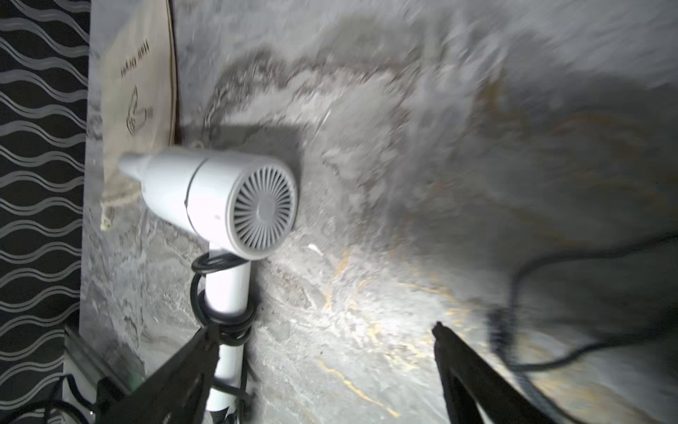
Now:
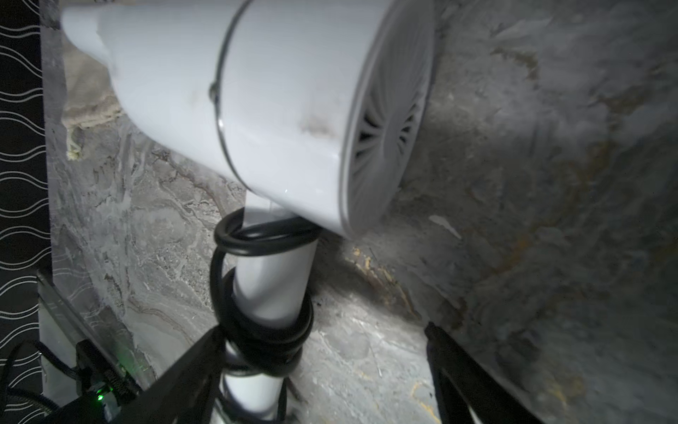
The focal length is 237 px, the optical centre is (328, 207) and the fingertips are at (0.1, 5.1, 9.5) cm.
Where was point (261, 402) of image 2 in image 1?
[229, 372]
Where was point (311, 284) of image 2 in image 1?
[256, 294]
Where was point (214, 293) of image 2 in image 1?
[193, 303]
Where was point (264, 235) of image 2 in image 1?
[216, 262]
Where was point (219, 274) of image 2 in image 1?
[196, 290]
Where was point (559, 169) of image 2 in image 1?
[353, 216]
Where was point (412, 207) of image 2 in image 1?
[300, 241]
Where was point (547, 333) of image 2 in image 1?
[361, 301]
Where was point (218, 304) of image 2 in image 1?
[196, 309]
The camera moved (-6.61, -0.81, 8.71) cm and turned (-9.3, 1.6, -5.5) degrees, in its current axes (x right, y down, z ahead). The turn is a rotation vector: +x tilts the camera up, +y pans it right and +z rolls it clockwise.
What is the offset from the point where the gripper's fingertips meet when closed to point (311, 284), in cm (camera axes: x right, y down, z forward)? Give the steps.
In image 1: (256, 294)
Lens distortion: small
Corrected for the turn = (256, 294) rotated by (9.3, -1.6, 5.5) degrees = (246, 246)
Disparity in x = 246 − 311 = -65 px
Pixels from centre = 246 − 328 = -82 px
Depth = (focal length × move right − pixels from centre × move ahead) ÷ disparity = (237 × (-6.61) − (-82) × 8.71) ÷ (-65) = (-1566.57 − (-714.22)) ÷ (-65) = -852.35 ÷ (-65) = 13.1 cm
Right of the camera ≈ -1.0 cm
Down from the camera ≈ 4.0 cm
Offset = (right, down, depth) − fingertips = (-1.0, 4.0, 13.1) − (0.1, 5.1, 9.5) = (-1.1, -1.1, 3.6) cm
Between the fingers? no
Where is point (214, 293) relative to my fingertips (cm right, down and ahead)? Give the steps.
In image 1: (193, 303)
Lens distortion: small, but non-square pixels can throw off triangulation
Depth ≈ 9.5 cm
Right of the camera ≈ -4.6 cm
Down from the camera ≈ 3.2 cm
Offset = (right, down, depth) − fingertips = (-4.6, 3.2, 9.5) − (0.1, 5.1, 9.5) = (-4.7, -1.9, 0.0) cm
Between the fingers? maybe
